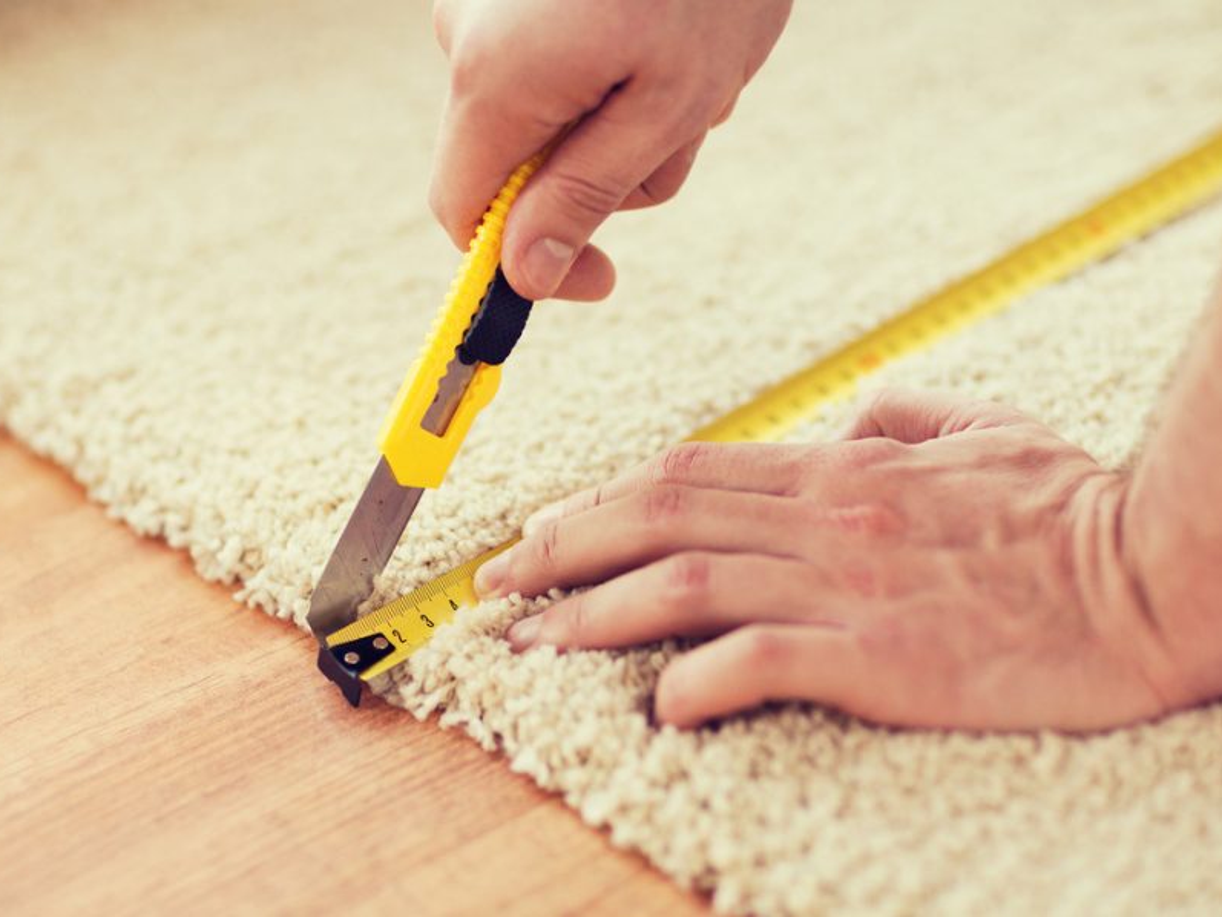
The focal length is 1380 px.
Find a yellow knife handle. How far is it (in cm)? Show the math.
Pixel: (440, 350)
Edge pixels: (404, 485), (557, 138)
Span in pixels = √((557 − 404)² + (485 − 138)²) = 379 px
Actual span ≈ 10.0 cm
Depth = focal length × actual span / span in pixels = 1380 × 10.0 / 379 = 36.4 cm
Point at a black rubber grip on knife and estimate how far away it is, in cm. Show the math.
Pixel: (494, 325)
Edge pixels: (469, 365), (512, 287)
Span in pixels = √((512 − 469)² + (365 − 287)²) = 89 px
Actual span ≈ 2.4 cm
Depth = focal length × actual span / span in pixels = 1380 × 2.4 / 89 = 37.2 cm
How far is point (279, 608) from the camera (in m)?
0.39
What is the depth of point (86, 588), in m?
0.41
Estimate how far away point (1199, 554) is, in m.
0.31
